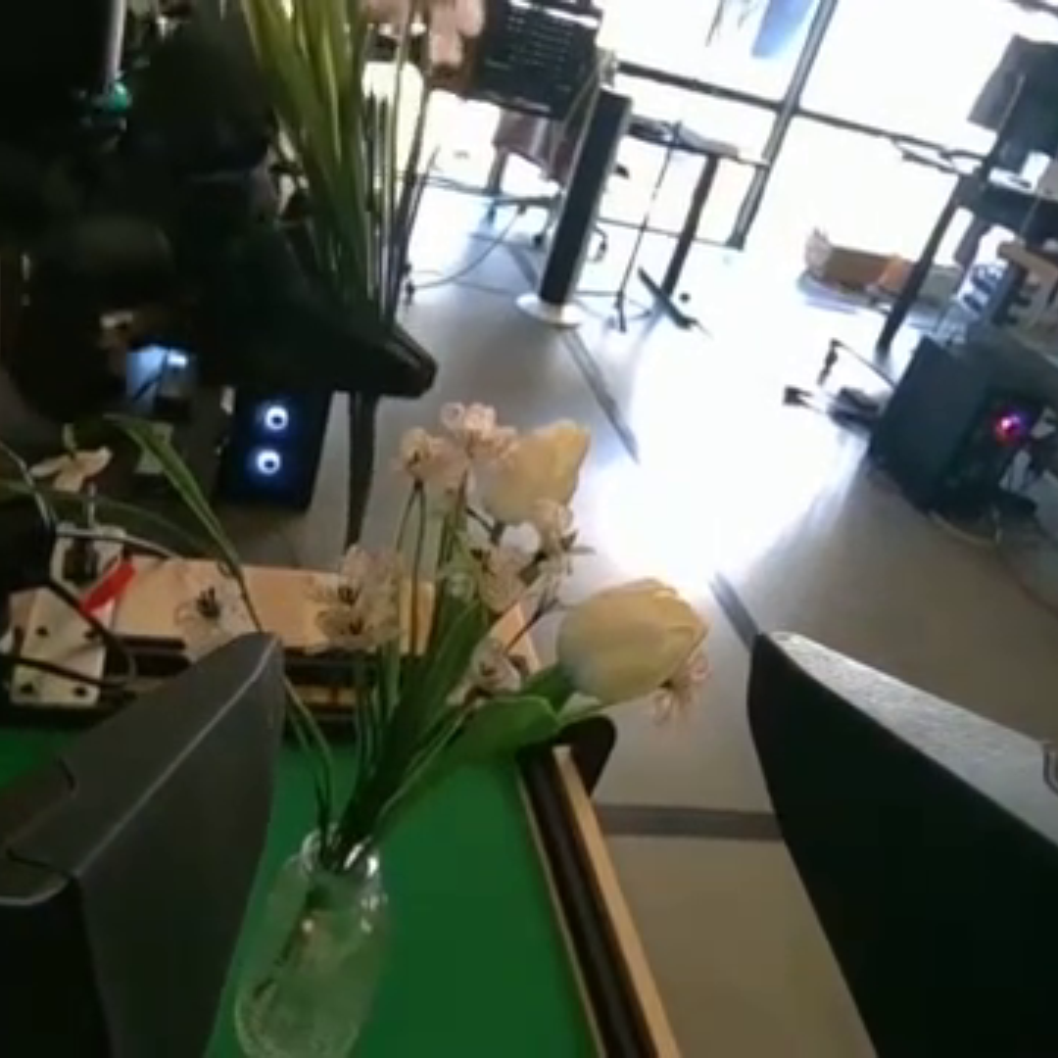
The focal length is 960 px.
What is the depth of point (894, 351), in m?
4.24
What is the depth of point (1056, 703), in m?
2.46
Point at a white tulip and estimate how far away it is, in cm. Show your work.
Pixel: (636, 630)
Endpoints: (567, 674), (696, 609)
Apparent size = sqrt((696 - 567)**2 + (674 - 609)**2) = 144 px
Physical size ~ 4.2 cm
Depth = focal length * physical size / apparent size = 960 * 4.2 / 144 = 28.0 cm
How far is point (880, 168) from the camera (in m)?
4.60
